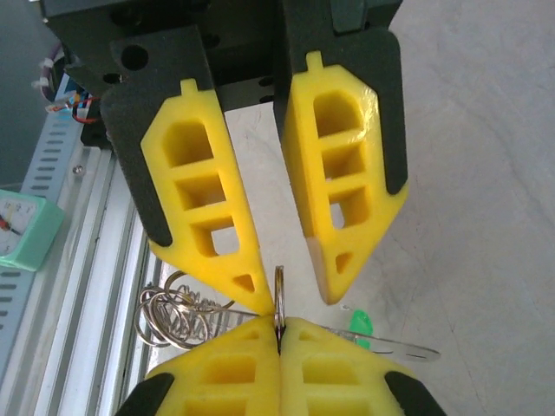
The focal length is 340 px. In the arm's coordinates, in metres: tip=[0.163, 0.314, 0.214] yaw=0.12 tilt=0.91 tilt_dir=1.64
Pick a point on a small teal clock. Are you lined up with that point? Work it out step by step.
Small teal clock: at (31, 220)
Where the gripper would land if it went straight down: (262, 361)
Offset right in the picture: about -0.199 m
Offset up in the picture: about 0.110 m
Picture right, in the arm's axes = (cos(yaw), sin(yaw)) = (cos(0.12), sin(0.12)) = (0.993, 0.120)
Picture up, in the arm's axes = (-sin(yaw), cos(yaw)) = (-0.120, 0.993)
Move = offset right * picture right + offset up * picture up = -0.199 * (0.993, 0.120) + 0.110 * (-0.120, 0.993) = (-0.211, 0.085) m
Goal = tip + move = (0.163, 0.314) + (-0.211, 0.085) = (-0.048, 0.399) m
Distance to move = sqrt((-0.211)^2 + 0.085^2) = 0.227 m
Lined up (within 0.02 m)? 0.227 >= 0.02, so no
